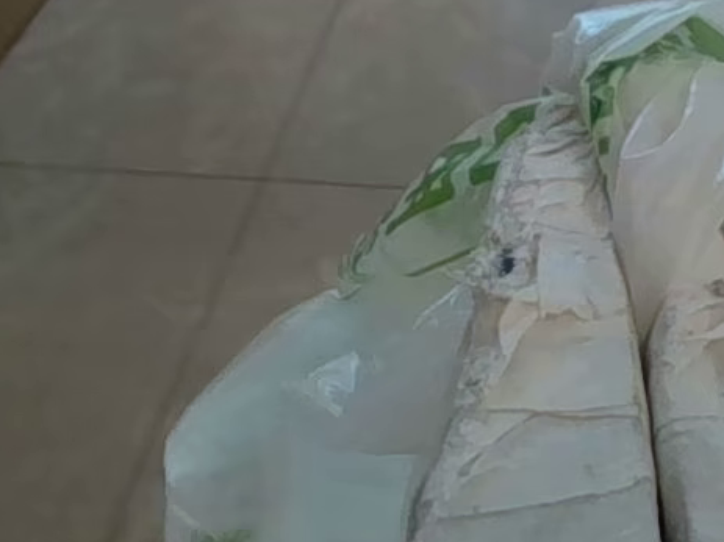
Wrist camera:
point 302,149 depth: 1151 mm.
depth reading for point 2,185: 1195 mm.
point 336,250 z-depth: 1042 mm.
